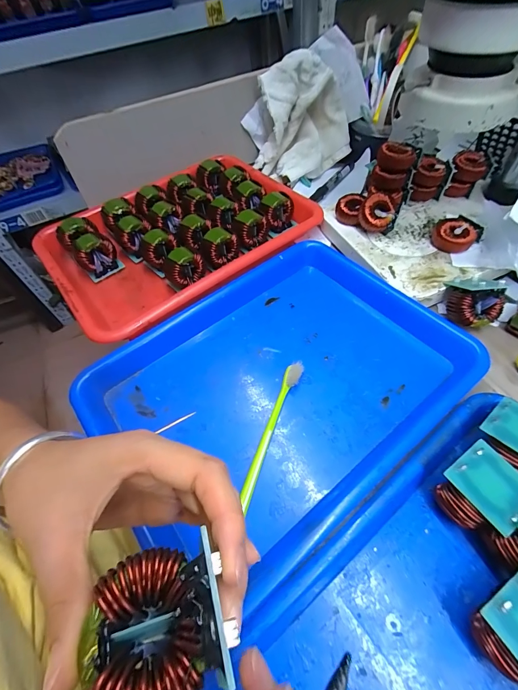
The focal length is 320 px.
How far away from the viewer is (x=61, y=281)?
1.247 feet

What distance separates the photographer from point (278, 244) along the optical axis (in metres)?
0.405

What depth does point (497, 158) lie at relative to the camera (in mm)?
453

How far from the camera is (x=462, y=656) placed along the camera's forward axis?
0.202 meters

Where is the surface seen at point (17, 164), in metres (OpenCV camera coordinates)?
(-0.846, -0.633, 1.119)

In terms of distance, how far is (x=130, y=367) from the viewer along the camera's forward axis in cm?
33.9

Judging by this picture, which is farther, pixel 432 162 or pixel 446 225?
pixel 432 162

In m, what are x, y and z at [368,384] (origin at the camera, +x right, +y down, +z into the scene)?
(0.109, 0.039, 0.318)

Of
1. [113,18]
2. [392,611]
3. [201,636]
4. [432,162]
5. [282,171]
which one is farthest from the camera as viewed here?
[113,18]

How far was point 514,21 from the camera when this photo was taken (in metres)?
0.223

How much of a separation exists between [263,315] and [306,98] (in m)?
0.366

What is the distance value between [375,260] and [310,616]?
1.143ft

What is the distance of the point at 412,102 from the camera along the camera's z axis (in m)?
0.277

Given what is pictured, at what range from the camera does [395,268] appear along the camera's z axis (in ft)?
1.229

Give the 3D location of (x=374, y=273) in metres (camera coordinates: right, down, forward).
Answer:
(0.135, -0.083, 0.373)

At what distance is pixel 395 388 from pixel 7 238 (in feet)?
4.293

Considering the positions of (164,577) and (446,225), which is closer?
(164,577)

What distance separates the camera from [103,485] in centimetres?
13.5

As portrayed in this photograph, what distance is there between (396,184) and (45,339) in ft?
5.090

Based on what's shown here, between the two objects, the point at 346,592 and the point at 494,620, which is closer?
the point at 494,620

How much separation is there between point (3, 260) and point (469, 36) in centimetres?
136.6

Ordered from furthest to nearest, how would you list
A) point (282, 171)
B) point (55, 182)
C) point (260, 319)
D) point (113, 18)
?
point (55, 182) > point (113, 18) > point (282, 171) > point (260, 319)

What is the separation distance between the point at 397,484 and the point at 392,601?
0.246ft
